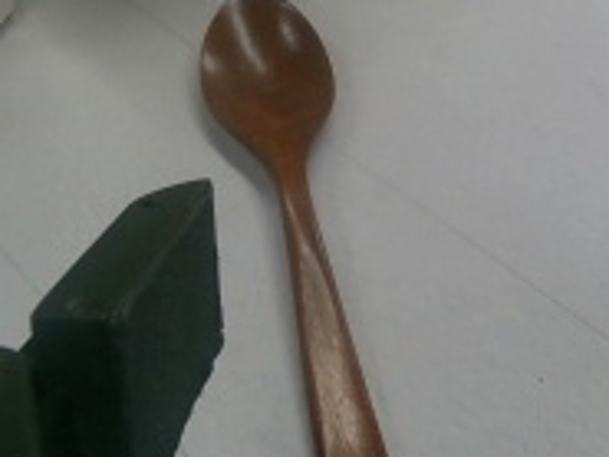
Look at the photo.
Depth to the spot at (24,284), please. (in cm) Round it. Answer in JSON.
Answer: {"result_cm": 19}
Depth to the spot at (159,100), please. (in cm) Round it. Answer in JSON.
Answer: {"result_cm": 24}
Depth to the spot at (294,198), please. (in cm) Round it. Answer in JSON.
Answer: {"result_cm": 20}
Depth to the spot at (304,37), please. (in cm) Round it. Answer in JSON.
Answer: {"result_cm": 23}
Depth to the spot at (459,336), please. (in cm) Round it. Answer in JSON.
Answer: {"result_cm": 18}
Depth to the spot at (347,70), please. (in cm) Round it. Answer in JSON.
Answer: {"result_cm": 24}
